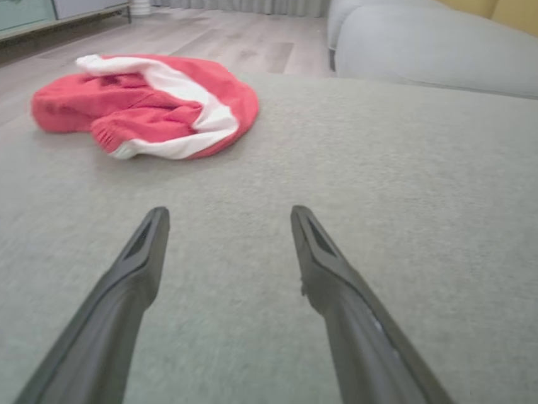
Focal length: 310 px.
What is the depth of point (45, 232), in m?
0.196
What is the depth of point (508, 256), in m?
0.171
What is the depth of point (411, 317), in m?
0.150
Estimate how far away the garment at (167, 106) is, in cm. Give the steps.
Physical size ≈ 21.4 cm
Endpoints: (31, 106), (257, 106)
Size in the image = 257 − 31 = 226 px
Distance = focal length × physical size ÷ size in the image = 310 × 21.4 ÷ 226 = 29.4 cm
